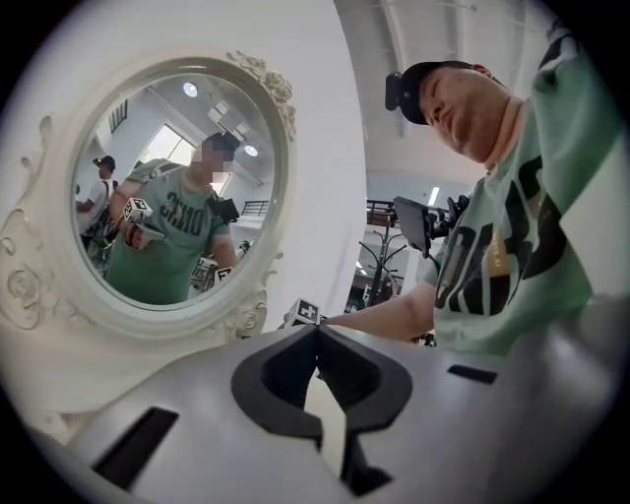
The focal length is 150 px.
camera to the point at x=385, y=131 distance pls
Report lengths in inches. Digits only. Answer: 153.8
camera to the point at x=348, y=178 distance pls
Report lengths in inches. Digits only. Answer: 39.4
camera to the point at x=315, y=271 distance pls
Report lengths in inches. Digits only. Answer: 30.4
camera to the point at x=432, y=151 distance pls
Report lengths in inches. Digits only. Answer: 145.5
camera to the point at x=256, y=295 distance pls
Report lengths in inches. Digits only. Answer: 16.5
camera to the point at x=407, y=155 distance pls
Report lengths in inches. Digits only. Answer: 164.8
